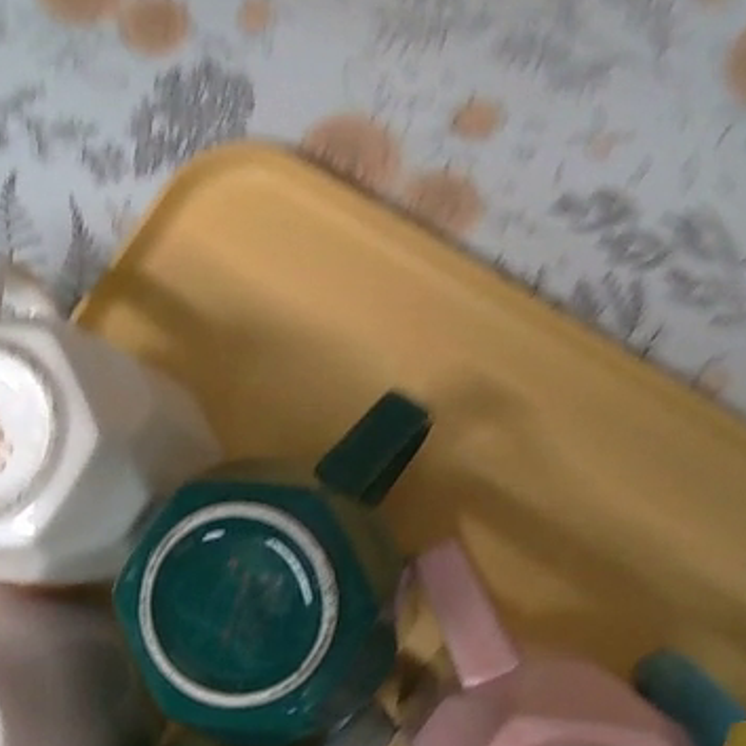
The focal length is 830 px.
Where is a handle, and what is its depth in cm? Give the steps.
Position in the image: (483, 652)
Endpoints: (439, 625), (490, 600)
Size in the image = √((490 − 439)² + (625 − 600)²) = 57 px
True size ≈ 1.6 cm
Distance = focal length × true size ÷ size in the image = 830 × 1.6 ÷ 57 = 23.3 cm
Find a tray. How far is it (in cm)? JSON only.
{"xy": [633, 521], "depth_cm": 28.8}
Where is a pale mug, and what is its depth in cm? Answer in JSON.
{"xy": [9, 704], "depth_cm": 20.8}
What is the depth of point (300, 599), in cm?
18.9
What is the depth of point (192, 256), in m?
0.32
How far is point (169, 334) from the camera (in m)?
0.32
